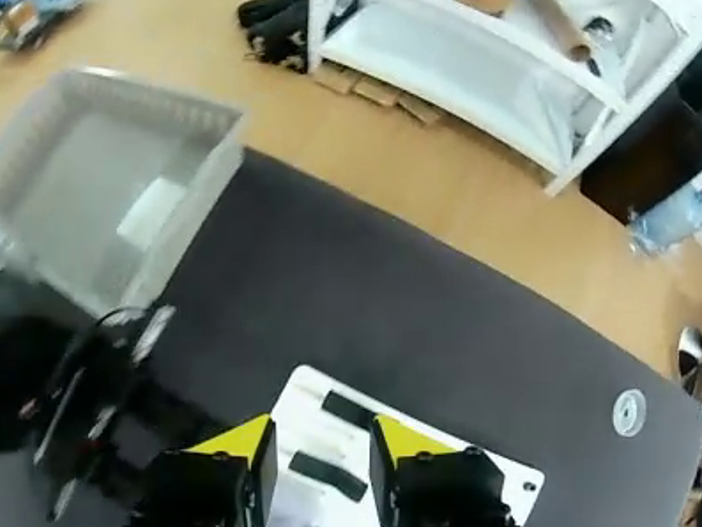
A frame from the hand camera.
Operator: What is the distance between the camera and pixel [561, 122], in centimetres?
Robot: It's roughly 136.2 centimetres from the lens.
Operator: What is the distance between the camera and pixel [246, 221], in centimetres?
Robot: It's roughly 38.7 centimetres from the lens.
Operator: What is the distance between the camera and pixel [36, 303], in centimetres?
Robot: It's roughly 31.8 centimetres from the lens.
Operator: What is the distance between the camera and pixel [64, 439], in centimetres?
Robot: It's roughly 12.1 centimetres from the lens.
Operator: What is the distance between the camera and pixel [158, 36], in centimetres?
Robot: It's roughly 148.3 centimetres from the lens.
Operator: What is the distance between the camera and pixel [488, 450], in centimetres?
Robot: It's roughly 33.2 centimetres from the lens.
